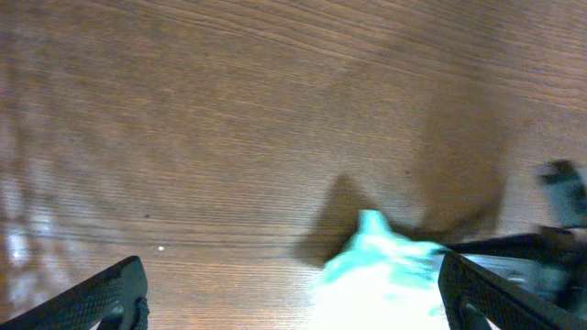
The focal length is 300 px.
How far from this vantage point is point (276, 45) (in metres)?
0.211

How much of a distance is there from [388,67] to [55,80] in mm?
233

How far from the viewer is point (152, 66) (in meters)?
0.200

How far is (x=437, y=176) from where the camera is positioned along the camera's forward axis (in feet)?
0.872

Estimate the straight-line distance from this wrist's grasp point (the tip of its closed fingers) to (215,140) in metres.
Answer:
0.147

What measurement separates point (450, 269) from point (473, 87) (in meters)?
0.215

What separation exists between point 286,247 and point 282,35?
168 millimetres

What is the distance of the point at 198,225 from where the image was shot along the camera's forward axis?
234 mm

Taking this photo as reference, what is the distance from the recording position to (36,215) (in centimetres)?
20.9

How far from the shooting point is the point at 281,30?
0.210m

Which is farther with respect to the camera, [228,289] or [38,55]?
[228,289]

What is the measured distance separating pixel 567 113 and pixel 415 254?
0.196 metres

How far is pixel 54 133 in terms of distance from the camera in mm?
199

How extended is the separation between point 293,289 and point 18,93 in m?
0.248

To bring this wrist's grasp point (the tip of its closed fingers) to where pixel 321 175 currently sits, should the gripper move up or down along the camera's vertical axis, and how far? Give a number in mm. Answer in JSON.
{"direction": "up", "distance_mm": 26}

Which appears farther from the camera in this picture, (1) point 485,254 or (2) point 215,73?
(1) point 485,254

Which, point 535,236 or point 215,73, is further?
point 535,236

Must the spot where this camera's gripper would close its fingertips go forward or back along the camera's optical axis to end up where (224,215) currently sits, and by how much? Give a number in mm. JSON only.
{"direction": "forward", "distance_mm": 141}

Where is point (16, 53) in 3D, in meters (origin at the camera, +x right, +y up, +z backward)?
(-0.172, 0.070, -0.184)

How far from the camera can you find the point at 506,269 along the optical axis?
0.221 meters

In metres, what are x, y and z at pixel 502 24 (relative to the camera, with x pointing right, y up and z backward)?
(0.169, 0.115, -0.240)

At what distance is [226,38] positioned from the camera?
8.04 inches

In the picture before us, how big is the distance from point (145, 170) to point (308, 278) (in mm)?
164

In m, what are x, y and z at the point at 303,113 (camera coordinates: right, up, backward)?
(0.007, 0.040, -0.228)

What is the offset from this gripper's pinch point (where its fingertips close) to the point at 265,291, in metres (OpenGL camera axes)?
(-0.025, -0.078, -0.167)
